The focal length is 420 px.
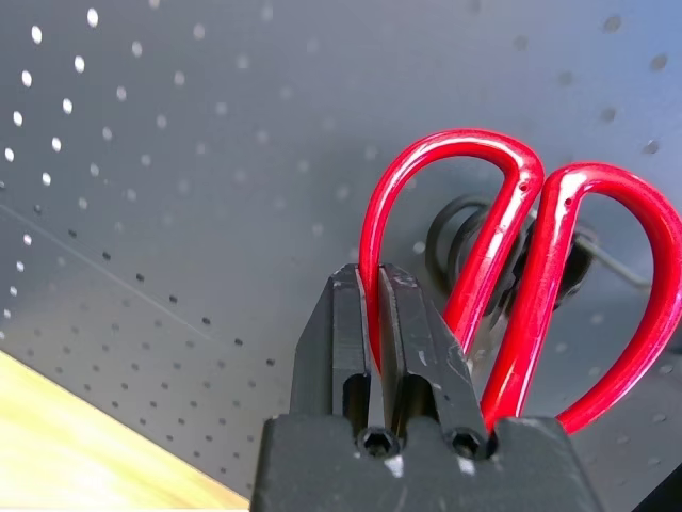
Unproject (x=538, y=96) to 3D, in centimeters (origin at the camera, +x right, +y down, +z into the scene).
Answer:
(8.7, -7.0, 18.2)

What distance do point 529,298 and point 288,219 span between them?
0.478ft

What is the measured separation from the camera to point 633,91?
0.18 m

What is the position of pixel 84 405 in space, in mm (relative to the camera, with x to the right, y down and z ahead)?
(-191, 112, 315)

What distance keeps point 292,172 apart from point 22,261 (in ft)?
0.63

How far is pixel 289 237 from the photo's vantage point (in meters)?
0.23

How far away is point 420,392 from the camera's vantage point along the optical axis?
7.7cm

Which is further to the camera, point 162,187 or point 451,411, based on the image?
point 162,187

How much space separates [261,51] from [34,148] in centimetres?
14.5

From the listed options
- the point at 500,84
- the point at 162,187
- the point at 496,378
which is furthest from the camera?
the point at 162,187

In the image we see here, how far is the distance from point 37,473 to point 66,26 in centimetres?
26.9

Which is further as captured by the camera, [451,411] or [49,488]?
[49,488]

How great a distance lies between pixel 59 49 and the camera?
20.9 centimetres

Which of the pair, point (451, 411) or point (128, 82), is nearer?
point (451, 411)

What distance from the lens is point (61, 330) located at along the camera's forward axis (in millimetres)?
289

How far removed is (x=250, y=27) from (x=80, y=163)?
4.89 inches

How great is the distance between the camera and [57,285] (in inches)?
10.76

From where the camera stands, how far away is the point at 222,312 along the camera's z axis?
260 millimetres

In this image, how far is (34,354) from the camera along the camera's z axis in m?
0.30

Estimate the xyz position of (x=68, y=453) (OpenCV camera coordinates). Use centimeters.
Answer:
(-18.6, 13.6, 28.8)

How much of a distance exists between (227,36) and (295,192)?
7.8 centimetres

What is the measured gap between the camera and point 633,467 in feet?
0.85

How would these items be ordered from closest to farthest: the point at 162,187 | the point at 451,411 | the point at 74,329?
the point at 451,411 < the point at 162,187 < the point at 74,329
